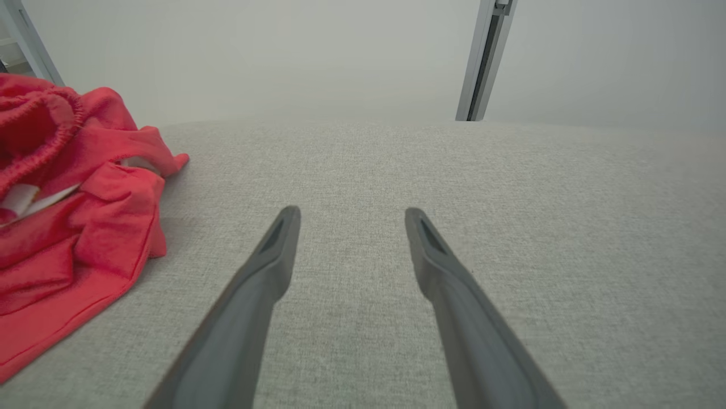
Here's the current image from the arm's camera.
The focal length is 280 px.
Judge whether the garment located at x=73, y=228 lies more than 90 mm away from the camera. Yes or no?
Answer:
yes
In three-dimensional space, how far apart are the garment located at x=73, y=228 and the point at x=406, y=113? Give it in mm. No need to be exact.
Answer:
636
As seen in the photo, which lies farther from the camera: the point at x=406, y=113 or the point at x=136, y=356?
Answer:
point at x=406, y=113
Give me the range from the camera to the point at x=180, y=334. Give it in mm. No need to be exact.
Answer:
156
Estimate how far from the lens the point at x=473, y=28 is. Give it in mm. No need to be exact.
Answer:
555
